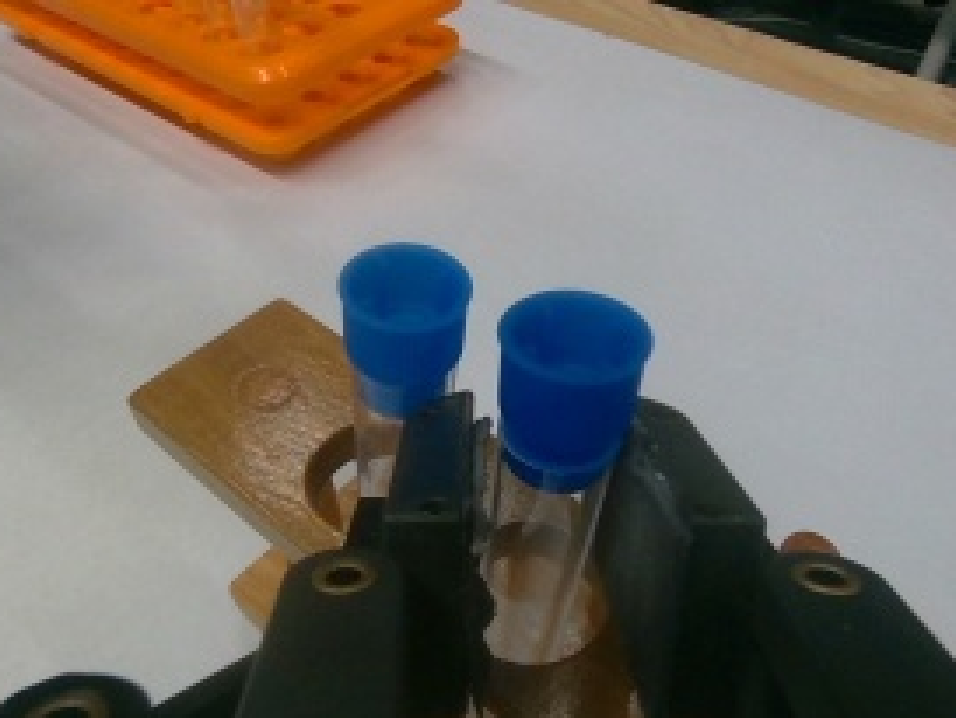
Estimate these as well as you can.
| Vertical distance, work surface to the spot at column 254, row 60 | 0.047m. |
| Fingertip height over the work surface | 0.092m. |
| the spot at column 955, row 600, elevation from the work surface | 0.000m. |
